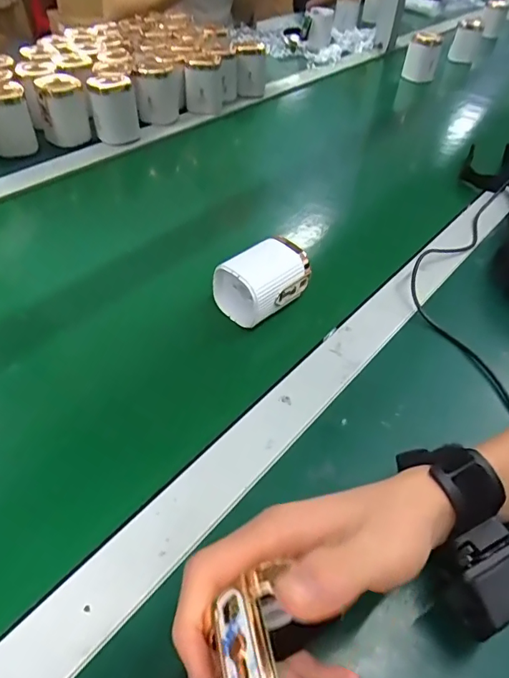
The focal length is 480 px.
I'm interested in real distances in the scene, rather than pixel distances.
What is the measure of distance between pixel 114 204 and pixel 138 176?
5.6cm

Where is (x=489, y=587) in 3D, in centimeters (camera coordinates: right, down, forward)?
(12.0, 12.7, 24.3)

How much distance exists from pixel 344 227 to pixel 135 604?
0.689 metres

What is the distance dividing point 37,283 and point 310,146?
0.506 m

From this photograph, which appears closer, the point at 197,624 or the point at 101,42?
the point at 197,624

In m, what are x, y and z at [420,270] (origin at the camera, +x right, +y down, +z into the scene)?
(0.173, -0.072, 0.496)

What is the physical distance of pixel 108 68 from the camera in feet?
2.161

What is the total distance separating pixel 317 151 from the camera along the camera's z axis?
77.1 centimetres

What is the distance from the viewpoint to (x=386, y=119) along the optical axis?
867 mm

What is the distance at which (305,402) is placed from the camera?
370 millimetres

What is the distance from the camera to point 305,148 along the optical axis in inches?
30.36

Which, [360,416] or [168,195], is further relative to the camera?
[168,195]

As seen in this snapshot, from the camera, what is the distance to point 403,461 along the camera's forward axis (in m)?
0.300

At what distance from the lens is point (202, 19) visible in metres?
1.187

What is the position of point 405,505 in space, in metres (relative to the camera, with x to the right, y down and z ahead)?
(0.076, 0.084, 0.241)

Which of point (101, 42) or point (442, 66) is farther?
point (442, 66)

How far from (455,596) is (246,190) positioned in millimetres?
726

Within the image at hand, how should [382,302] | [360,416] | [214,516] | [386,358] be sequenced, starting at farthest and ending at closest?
[382,302] > [386,358] > [360,416] > [214,516]

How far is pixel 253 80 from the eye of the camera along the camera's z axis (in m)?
0.793

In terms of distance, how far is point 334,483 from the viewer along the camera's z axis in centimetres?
33.3

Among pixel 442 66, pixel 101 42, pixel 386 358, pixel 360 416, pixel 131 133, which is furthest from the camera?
pixel 442 66

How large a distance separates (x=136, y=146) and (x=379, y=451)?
0.518 m

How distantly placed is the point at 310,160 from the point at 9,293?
0.552m
